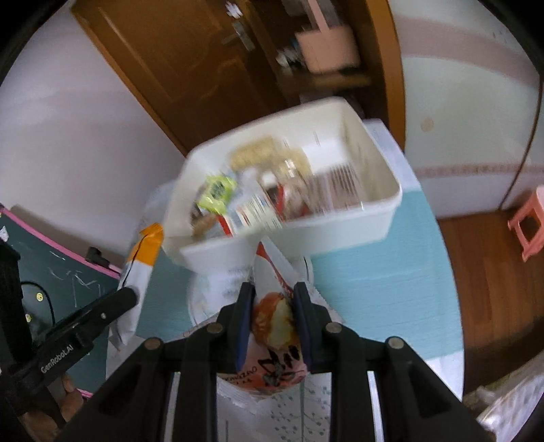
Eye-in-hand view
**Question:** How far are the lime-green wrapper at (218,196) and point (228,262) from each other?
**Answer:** 0.104 metres

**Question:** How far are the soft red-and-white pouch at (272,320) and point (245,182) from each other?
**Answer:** 0.260 metres

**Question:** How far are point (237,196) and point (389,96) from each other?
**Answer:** 0.460 metres

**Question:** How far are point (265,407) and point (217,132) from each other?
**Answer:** 1.405 metres

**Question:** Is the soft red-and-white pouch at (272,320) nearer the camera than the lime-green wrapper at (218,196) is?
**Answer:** yes

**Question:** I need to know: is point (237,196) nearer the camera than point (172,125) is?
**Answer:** yes

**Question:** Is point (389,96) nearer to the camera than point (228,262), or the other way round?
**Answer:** point (228,262)

